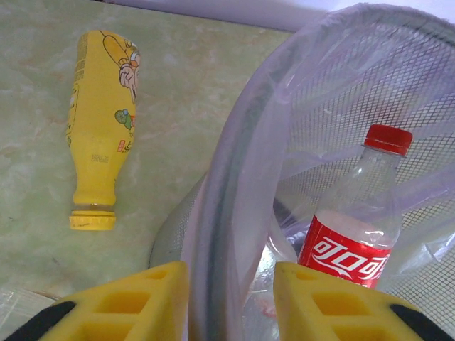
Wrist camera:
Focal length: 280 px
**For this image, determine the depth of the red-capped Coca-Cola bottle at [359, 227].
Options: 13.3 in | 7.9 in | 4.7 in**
7.9 in

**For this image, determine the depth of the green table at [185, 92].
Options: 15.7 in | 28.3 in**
15.7 in

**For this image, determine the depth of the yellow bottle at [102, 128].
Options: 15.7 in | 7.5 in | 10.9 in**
10.9 in

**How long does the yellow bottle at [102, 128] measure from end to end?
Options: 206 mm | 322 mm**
206 mm

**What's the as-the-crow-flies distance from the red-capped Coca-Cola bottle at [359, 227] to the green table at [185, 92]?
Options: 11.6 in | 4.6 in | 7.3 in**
11.6 in

